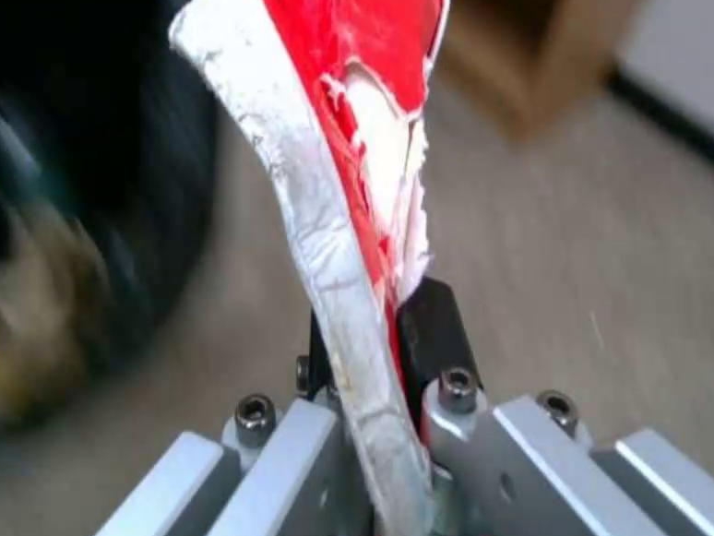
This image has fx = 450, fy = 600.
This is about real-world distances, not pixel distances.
[request] distance between point (635, 211) and point (113, 408)?
[reply] Close to 83.2 centimeters.
[request] distance between point (572, 316) and point (630, 27)?
[reply] Close to 55.0 centimeters.
[request] distance between point (169, 366) and point (212, 409)?
[reply] Close to 6.7 centimeters.
[request] How far from the camera would you say point (169, 366) is?
[reply] Depth: 50.6 centimeters.
[request] Point (582, 287): less than 200 centimeters from camera? Return a boolean.
[reply] True
[request] camera to point (572, 316) distance pls
[reply] Estimated at 64.7 centimeters.
[request] From where the camera stands, is point (630, 27) or point (212, 409) closer?
[reply] Point (212, 409), by the look of it.
[request] Quick sanity check: point (635, 211) more than 50 centimeters out from the camera? Return a boolean.
[reply] True
